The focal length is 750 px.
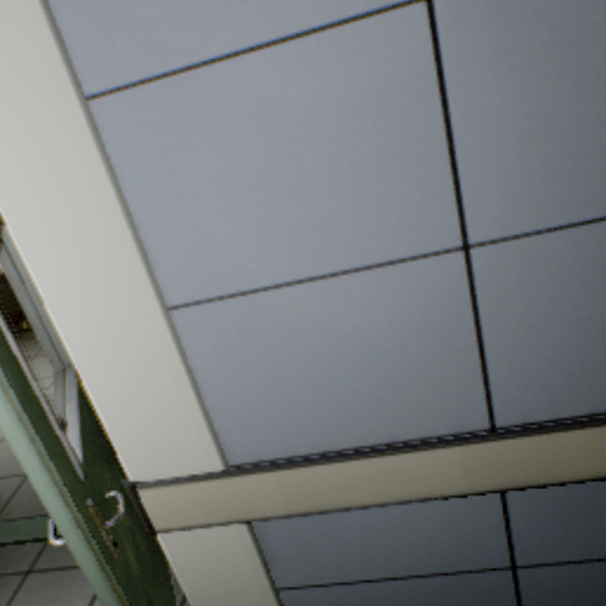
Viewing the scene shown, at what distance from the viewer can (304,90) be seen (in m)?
1.67

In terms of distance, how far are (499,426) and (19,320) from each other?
6.18 metres

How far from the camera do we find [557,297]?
1754 millimetres

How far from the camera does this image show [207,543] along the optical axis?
2161mm

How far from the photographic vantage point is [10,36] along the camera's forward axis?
1.68m

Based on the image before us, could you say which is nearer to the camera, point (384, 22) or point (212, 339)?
point (384, 22)

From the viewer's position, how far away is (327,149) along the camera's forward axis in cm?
170

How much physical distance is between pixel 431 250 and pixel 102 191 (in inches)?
29.4

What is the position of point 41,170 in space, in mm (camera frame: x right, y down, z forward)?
(-582, -274, 1779)

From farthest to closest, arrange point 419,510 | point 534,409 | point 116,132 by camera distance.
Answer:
point 419,510 > point 534,409 > point 116,132

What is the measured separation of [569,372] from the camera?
1.82 m

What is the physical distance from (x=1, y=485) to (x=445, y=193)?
160 inches

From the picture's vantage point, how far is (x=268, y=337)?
6.22 feet

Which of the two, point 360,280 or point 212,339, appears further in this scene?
point 212,339

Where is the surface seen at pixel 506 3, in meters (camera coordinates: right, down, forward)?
(0.38, -0.53, 1.56)

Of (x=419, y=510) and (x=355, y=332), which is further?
(x=419, y=510)

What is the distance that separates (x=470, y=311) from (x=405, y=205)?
0.96 ft

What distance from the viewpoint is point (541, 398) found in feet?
6.09

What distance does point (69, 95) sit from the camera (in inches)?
67.2

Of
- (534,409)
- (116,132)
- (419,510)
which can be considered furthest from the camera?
(419,510)

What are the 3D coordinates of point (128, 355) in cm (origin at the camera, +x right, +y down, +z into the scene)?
(-45, 15, 194)

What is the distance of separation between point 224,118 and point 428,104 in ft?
1.39

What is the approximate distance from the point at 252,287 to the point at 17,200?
57 cm
